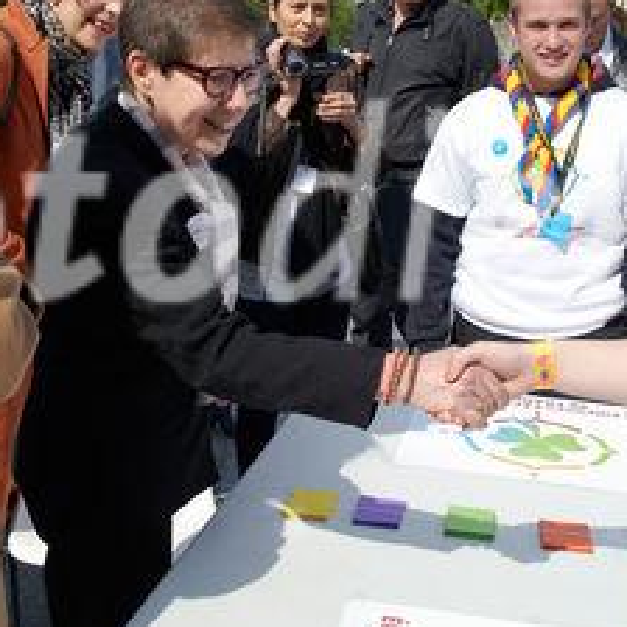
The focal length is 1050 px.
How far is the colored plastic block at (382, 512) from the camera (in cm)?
185.0
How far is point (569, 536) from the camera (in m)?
1.784
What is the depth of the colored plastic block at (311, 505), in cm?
187.3
